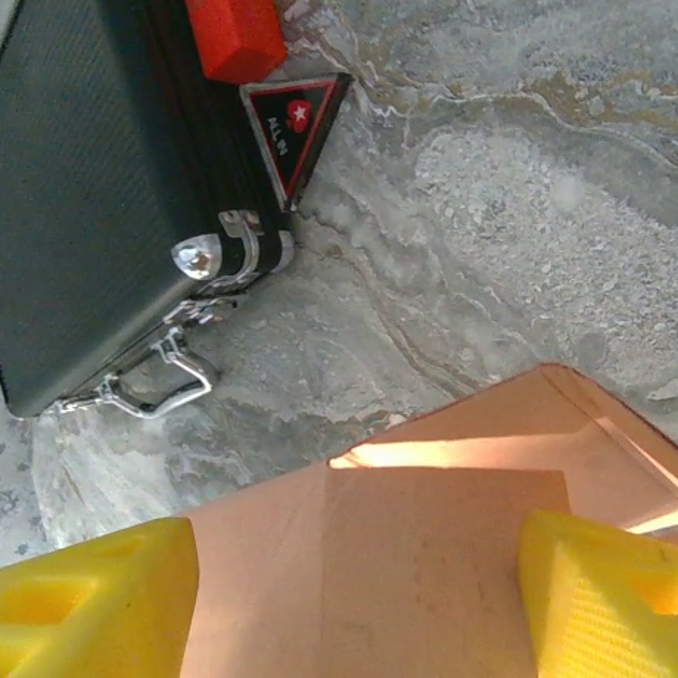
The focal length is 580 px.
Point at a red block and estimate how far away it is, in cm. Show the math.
Location: (232, 22)
Endpoints: (193, 32), (276, 11)
Size in pixels = √((276 − 193)² + (32 − 11)²) = 86 px
Actual size ≈ 4.0 cm
Depth = focal length × actual size ÷ size in pixels = 580 × 4.0 ÷ 86 = 27.0 cm
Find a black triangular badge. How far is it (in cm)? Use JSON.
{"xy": [296, 126], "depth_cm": 26.8}
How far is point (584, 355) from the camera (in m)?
0.203
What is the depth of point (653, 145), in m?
0.179
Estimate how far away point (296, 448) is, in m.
0.315
